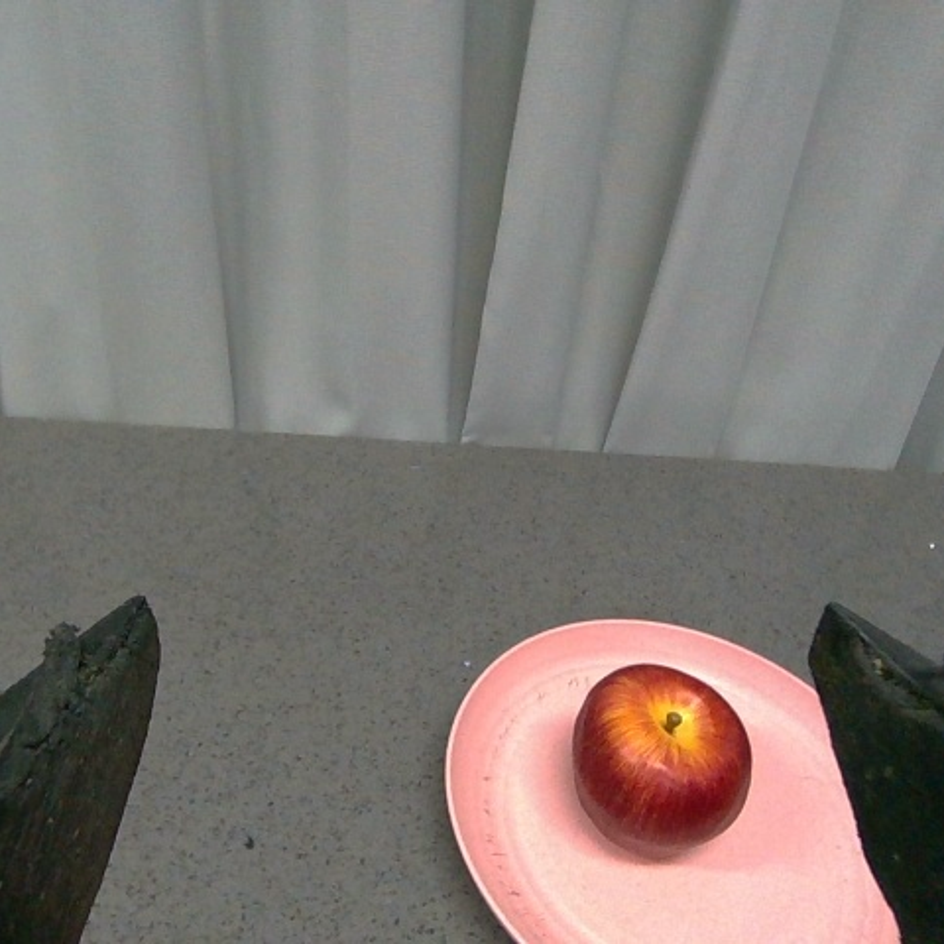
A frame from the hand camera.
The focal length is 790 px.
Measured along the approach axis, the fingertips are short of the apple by 0.15 m.
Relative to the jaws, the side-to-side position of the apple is 0.10 m right.
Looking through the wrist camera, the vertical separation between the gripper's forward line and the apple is 0.20 m down.
